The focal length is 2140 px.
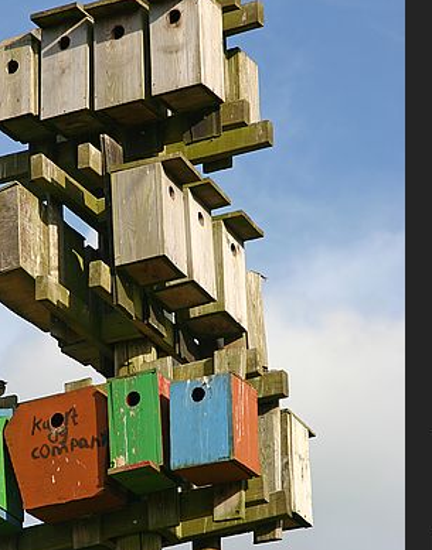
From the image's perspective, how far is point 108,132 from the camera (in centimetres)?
1205

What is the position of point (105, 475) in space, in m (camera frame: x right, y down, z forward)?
(-0.57, 1.03, 10.98)

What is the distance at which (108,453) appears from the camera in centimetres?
1101

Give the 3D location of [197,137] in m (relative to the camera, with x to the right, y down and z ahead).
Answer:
(-0.10, -0.77, 11.99)

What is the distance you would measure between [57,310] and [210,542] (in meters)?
1.49

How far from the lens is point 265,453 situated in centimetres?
1144

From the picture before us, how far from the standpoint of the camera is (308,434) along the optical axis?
11.9 meters

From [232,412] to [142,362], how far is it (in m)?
0.82

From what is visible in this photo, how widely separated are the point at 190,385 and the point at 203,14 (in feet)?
7.21

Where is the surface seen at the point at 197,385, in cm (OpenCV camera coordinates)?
(-9, 57, 1101)

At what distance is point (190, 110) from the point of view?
39.2 feet

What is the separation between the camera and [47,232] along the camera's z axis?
37.9ft

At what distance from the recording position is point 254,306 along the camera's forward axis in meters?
12.4

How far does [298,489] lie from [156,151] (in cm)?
206

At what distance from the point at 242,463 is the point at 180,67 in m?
2.29

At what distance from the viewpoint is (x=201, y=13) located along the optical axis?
11.9m

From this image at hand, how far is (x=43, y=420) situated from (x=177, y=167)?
1.54 meters

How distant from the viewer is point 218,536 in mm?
11314
